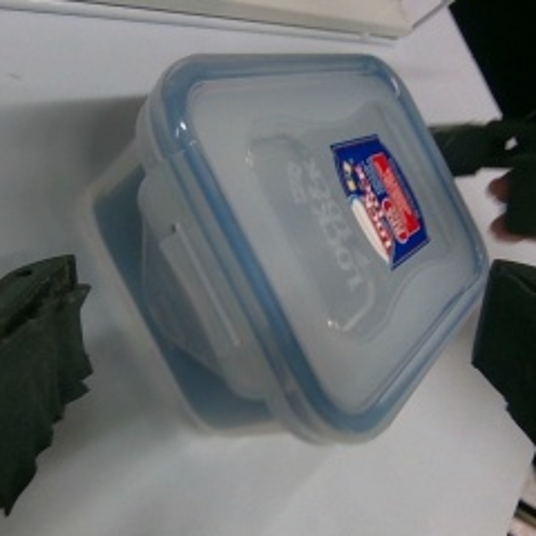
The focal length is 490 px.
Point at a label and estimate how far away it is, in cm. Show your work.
Pixel: (380, 199)
Edges: (349, 141), (409, 253)
Size in the image = √((409 - 349)² + (253 - 141)²) = 127 px
True size ≈ 3.6 cm
Distance from the camera = focal length · true size / size in the image = 490 · 3.6 / 127 = 13.9 cm
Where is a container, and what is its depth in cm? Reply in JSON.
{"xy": [298, 244], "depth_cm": 10.5}
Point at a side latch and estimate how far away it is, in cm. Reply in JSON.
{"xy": [202, 286], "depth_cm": 10.0}
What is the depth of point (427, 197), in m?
0.156
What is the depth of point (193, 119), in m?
0.099
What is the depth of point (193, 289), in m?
0.102
